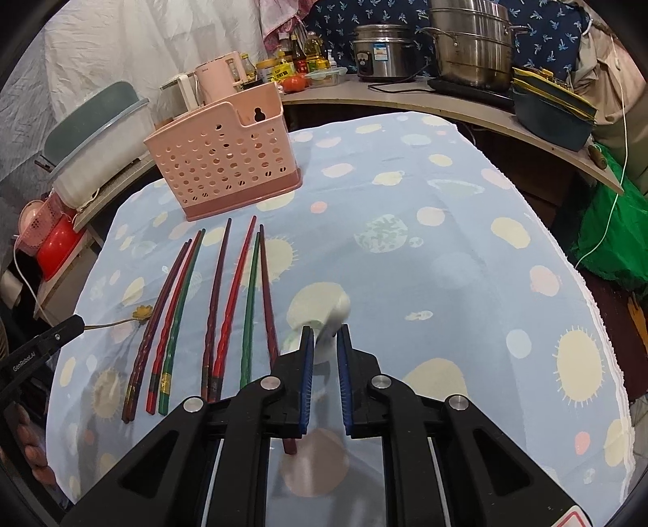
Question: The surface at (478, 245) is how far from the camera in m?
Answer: around 0.200 meters

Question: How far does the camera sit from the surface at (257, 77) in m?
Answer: around 0.867 meters

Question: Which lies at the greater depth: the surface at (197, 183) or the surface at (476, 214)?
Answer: the surface at (197, 183)

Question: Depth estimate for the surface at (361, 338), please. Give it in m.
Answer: around 0.176 meters

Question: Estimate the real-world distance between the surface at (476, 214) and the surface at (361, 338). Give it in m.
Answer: around 0.178 meters

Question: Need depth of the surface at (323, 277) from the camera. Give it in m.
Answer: around 0.220 meters

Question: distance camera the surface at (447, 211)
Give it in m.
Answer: around 0.235 meters

